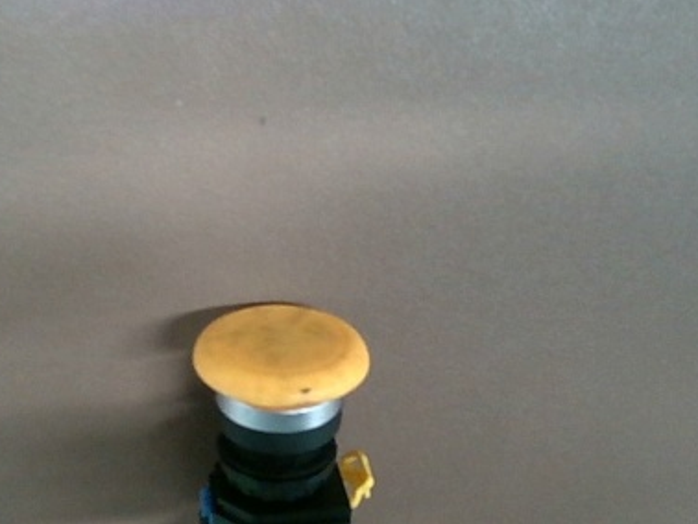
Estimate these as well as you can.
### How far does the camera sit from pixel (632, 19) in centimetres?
Around 16.9 centimeters

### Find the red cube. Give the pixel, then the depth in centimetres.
Red cube not visible

